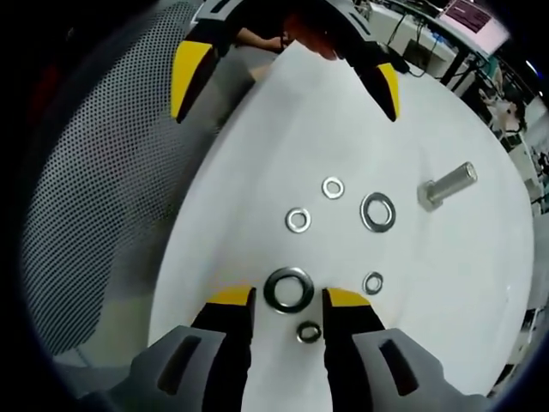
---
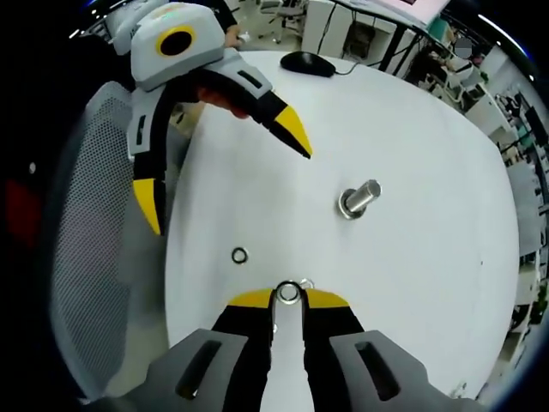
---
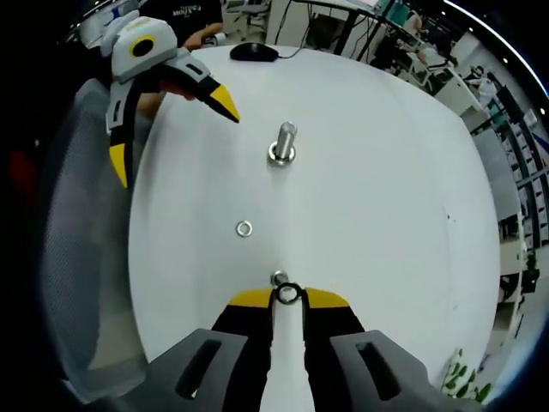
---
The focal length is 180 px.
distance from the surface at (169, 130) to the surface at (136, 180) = 9.5 cm
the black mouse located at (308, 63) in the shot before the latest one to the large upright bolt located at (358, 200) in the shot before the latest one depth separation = 9.5 cm
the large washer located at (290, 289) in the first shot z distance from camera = 12.4 cm
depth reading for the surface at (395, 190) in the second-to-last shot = 22.1 cm
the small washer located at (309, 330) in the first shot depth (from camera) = 11.5 cm
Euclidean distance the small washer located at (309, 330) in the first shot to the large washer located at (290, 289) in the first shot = 3.7 cm
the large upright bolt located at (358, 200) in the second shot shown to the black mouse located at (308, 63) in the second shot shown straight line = 29.0 cm
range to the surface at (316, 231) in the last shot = 22.4 cm
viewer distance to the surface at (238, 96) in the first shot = 18.5 cm
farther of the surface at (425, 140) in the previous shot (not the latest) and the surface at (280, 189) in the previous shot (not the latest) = the surface at (425, 140) in the previous shot (not the latest)
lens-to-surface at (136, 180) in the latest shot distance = 20.7 cm
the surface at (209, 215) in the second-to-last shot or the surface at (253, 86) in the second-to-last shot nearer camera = the surface at (253, 86) in the second-to-last shot
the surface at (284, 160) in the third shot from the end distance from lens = 15.2 cm
